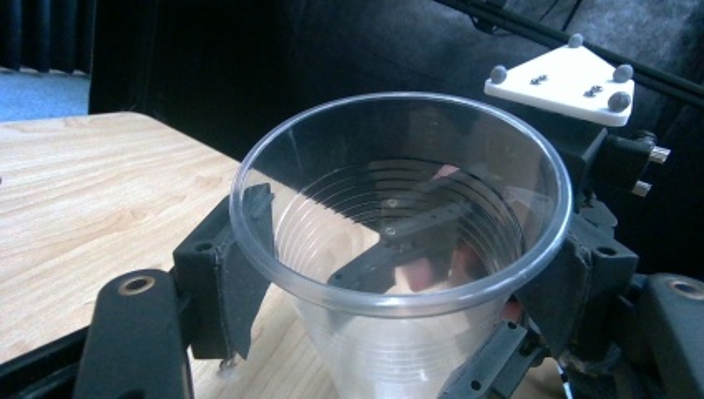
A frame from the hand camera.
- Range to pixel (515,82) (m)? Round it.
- 0.18 m
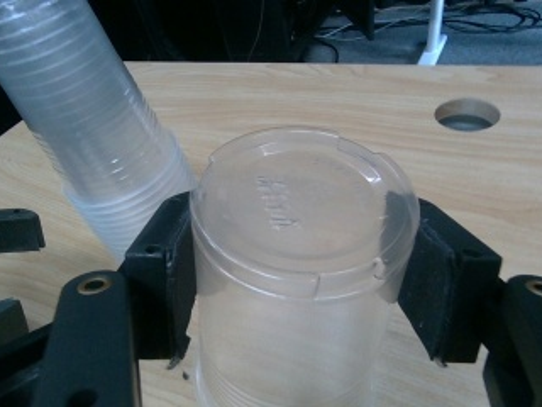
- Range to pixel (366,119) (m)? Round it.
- 0.34 m
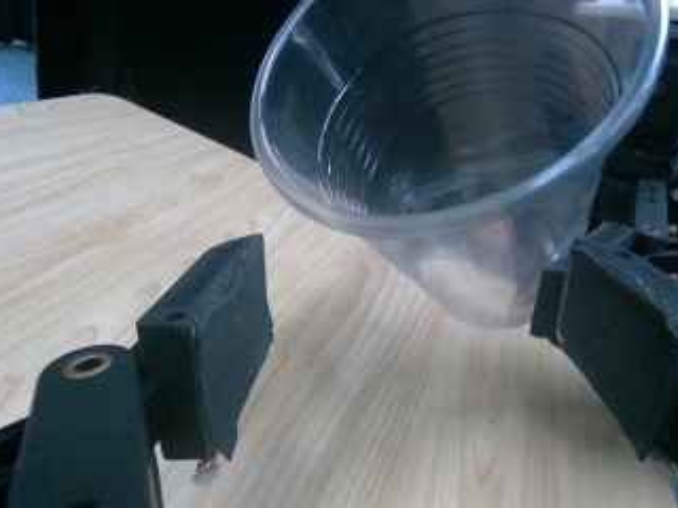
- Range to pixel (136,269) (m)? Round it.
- 0.30 m
